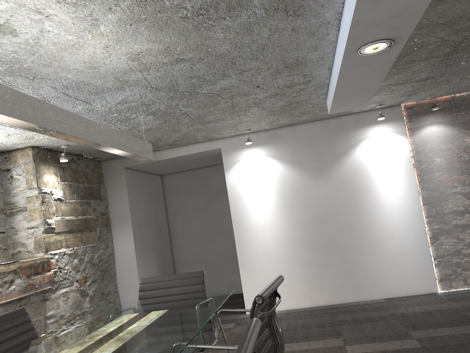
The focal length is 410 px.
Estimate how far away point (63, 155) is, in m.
4.115
